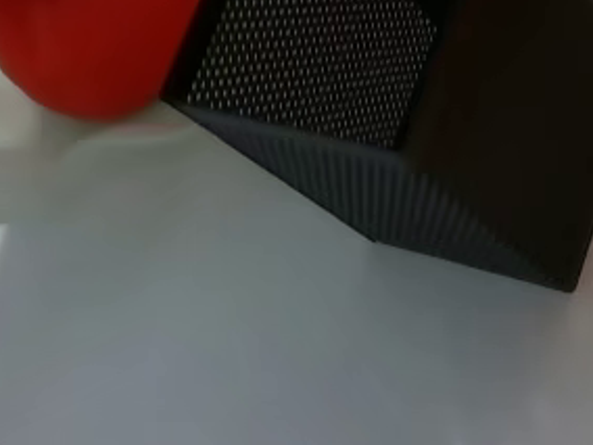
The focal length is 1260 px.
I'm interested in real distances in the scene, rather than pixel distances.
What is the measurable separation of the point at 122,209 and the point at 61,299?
0.04m

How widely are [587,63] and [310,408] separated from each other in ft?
0.44

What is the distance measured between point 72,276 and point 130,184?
37 millimetres

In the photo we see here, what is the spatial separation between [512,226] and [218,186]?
143 millimetres

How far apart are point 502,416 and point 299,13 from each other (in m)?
0.12

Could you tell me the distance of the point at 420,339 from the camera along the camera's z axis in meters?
0.37

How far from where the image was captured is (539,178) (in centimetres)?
31.8

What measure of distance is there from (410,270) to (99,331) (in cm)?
11.6

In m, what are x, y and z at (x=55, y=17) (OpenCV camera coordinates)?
(-0.079, -0.068, 0.424)

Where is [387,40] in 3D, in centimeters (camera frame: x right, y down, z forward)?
(2.7, -5.4, 37.1)

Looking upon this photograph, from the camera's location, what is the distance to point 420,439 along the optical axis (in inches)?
14.18

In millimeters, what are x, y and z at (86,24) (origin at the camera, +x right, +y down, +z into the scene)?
(-69, -66, 423)

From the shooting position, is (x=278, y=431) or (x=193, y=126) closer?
(x=278, y=431)

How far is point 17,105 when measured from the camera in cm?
47.9

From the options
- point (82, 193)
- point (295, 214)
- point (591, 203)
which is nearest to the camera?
point (591, 203)

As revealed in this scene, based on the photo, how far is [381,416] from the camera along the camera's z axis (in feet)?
1.21

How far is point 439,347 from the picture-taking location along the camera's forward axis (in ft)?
1.20

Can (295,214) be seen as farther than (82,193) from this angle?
No

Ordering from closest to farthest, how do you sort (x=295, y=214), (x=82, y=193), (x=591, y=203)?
(x=591, y=203), (x=295, y=214), (x=82, y=193)

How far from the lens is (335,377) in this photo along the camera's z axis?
0.38m

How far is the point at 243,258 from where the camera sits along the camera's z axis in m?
0.41

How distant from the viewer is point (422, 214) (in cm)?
31.8

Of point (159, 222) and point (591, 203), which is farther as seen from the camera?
point (159, 222)
